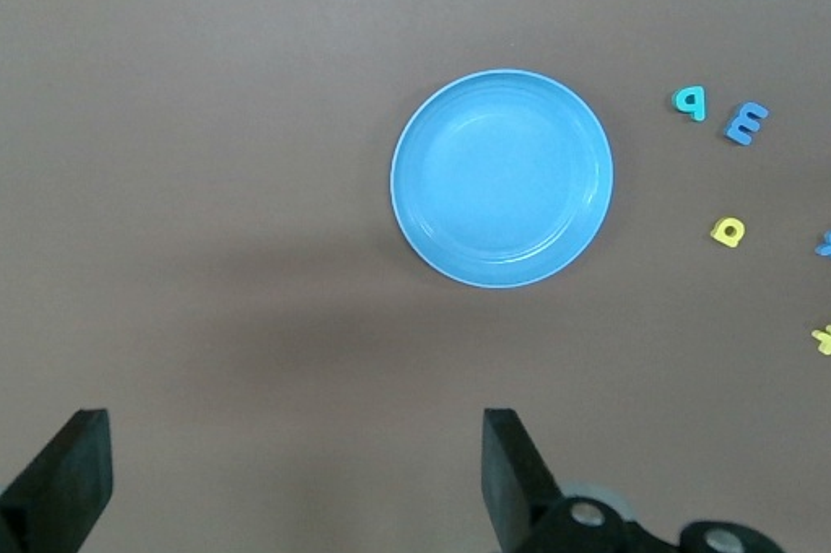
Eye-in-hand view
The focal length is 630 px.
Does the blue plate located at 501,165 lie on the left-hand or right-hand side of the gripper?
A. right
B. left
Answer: A
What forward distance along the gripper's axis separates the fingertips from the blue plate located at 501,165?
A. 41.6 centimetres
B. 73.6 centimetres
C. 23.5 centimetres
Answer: A
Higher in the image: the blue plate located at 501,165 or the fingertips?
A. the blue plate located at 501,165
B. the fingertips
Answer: A
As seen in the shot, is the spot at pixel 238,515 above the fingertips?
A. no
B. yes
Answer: A
